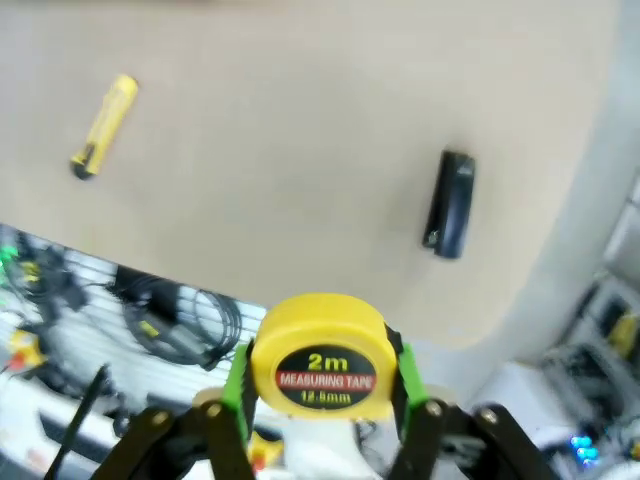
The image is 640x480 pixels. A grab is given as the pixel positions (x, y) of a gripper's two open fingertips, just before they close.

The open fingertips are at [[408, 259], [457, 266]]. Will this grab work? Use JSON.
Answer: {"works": false, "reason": "misses"}

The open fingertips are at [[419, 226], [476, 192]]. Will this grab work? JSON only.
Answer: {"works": true}

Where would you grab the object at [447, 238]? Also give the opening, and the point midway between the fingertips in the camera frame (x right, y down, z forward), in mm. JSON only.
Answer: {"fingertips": [[424, 199], [473, 206]], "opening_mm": 63, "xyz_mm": [147, -51, 395]}

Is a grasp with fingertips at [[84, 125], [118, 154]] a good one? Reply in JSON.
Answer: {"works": true}

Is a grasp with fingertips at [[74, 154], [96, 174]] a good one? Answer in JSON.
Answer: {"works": false, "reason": "off_balance"}

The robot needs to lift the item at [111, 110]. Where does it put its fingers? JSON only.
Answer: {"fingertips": [[91, 125], [114, 147]]}

